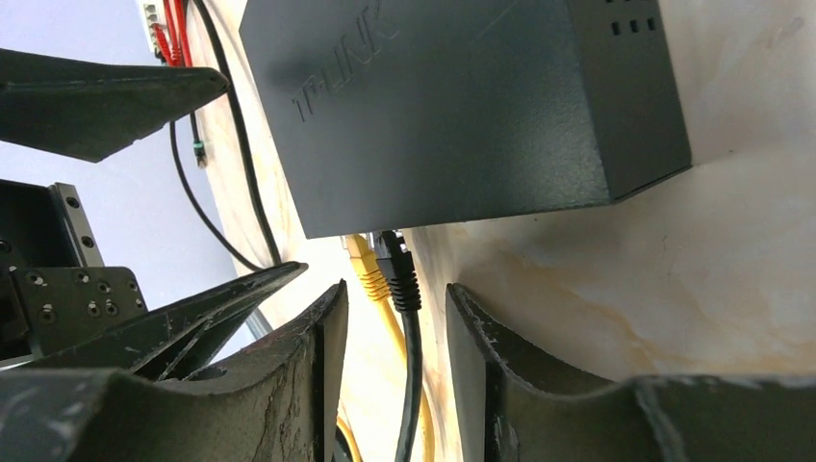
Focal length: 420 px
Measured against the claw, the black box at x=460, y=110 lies right.
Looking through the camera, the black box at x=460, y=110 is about 8 cm away.
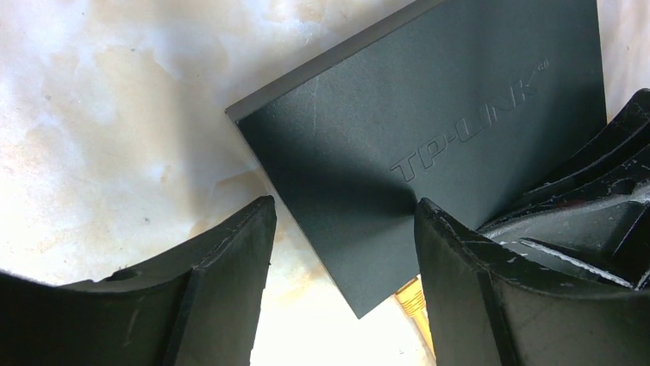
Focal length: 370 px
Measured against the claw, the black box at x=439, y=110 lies right.
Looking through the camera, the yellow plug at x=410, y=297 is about 18 cm away.
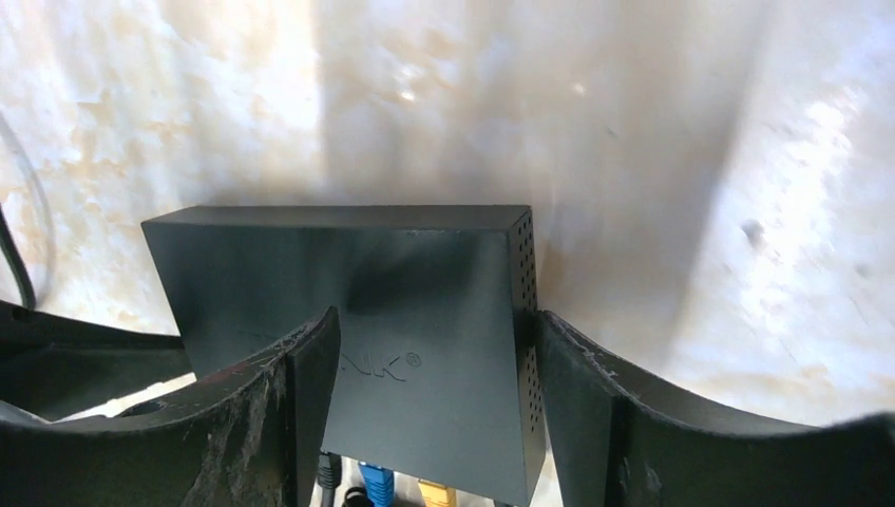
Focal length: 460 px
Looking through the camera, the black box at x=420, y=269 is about 13 cm away.
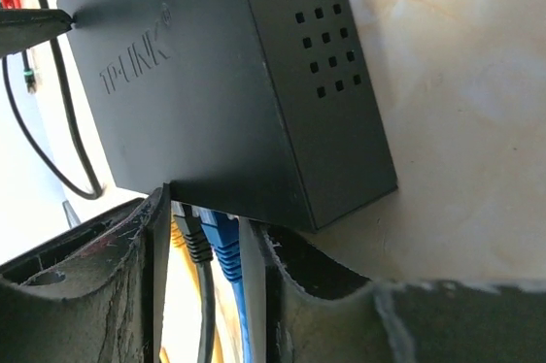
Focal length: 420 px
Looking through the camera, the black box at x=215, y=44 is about 9 cm away.
